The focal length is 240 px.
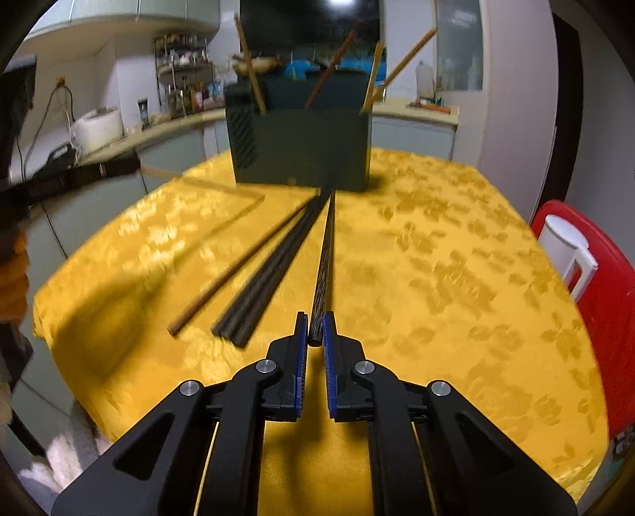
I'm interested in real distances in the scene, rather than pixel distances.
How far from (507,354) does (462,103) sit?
39.24 inches

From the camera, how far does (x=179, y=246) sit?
0.24m

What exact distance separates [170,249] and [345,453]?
25.0 centimetres

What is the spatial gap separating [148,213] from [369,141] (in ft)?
1.15

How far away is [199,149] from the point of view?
1.06m

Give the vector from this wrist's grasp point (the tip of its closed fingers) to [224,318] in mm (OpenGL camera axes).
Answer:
(-64, -3, -29)

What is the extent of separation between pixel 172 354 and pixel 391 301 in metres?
0.16

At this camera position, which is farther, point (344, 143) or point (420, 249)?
point (344, 143)

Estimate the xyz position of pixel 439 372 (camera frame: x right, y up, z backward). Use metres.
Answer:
(0.077, -0.069, -0.125)

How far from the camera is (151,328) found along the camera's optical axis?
0.15 m

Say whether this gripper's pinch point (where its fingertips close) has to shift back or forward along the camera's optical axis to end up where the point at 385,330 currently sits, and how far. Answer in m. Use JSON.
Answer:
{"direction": "forward", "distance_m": 0.025}

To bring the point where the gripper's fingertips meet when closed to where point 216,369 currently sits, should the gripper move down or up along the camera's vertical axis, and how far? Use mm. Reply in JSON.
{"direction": "down", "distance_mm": 31}

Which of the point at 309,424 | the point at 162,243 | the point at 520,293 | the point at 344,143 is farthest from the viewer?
the point at 344,143

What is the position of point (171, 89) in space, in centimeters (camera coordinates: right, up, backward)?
(-85.1, 101.7, -98.8)

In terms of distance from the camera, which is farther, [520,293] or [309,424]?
[520,293]

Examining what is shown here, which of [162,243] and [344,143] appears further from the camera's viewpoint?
[344,143]

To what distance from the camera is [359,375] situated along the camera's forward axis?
0.222ft

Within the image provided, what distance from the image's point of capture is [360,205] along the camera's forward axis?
0.975ft

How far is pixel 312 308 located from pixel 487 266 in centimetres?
18.0

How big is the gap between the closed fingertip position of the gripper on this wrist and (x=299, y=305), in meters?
0.05

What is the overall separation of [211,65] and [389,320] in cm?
186.0

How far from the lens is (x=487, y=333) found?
14.2cm

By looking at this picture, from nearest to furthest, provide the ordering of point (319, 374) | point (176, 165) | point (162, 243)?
1. point (319, 374)
2. point (162, 243)
3. point (176, 165)

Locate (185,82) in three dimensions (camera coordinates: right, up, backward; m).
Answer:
(-0.793, 1.086, -1.034)

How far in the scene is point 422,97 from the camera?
1.07 m

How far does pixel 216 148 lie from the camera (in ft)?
3.55

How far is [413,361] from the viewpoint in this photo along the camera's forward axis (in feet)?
0.44
